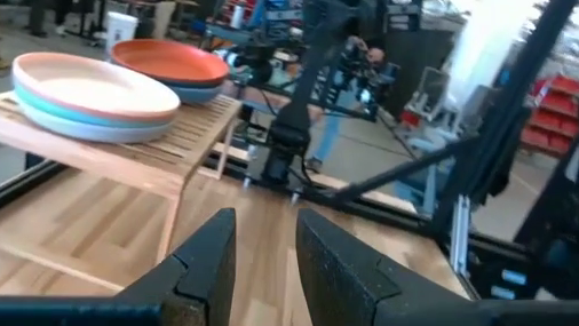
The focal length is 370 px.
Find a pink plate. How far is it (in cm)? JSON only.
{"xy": [95, 88], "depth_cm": 46.1}
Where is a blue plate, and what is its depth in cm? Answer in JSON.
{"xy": [37, 102], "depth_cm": 36.1}
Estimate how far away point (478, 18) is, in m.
4.25
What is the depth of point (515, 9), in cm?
401.2
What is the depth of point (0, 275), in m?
0.41
